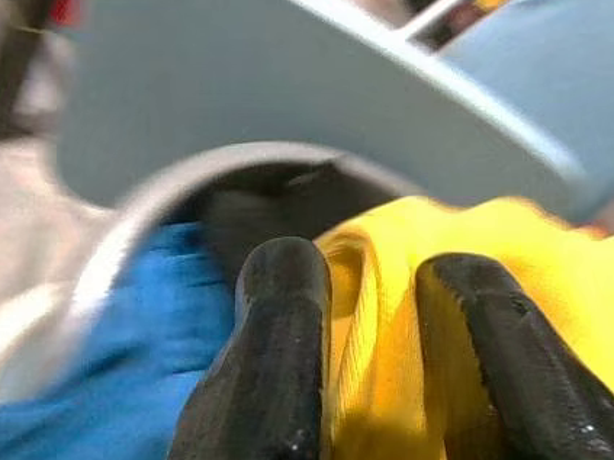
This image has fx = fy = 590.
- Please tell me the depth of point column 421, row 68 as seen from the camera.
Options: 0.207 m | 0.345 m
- 0.345 m
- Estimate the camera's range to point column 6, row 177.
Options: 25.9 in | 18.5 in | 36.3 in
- 36.3 in
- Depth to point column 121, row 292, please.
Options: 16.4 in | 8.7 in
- 8.7 in
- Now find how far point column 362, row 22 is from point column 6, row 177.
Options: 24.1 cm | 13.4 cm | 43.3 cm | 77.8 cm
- 77.8 cm
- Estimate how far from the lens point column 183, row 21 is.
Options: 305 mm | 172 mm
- 305 mm
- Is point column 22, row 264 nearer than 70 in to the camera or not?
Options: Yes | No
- Yes
